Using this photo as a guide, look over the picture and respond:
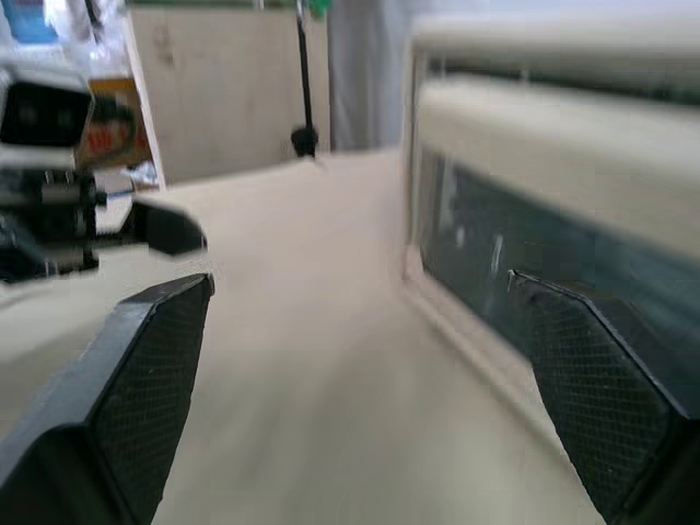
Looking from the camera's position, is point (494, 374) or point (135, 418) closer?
point (135, 418)

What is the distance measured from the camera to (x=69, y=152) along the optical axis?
0.220 m

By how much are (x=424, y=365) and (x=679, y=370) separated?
8.33 inches

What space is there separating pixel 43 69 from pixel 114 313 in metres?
0.197

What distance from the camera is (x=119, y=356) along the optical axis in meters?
0.063

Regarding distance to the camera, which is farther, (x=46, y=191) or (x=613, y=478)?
(x=46, y=191)

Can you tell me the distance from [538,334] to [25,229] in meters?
0.232

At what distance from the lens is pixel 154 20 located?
872mm

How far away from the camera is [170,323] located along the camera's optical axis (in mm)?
77

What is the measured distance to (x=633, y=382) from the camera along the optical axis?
0.063 m

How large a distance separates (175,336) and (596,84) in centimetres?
16.7

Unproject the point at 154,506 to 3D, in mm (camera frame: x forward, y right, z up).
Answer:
(71, -32, -41)

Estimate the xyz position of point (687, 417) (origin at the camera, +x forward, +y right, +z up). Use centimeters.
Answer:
(5.5, 4.5, -2.0)

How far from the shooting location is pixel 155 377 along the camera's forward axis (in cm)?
7.0

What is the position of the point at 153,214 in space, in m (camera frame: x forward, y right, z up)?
(0.254, -0.113, 0.028)

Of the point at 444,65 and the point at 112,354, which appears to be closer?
the point at 112,354

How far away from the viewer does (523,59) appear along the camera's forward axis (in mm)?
183

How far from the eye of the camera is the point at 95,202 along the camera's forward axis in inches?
9.21

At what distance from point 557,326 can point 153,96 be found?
1.019 metres

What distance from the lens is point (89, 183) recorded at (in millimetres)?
229

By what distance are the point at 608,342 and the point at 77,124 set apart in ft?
0.809
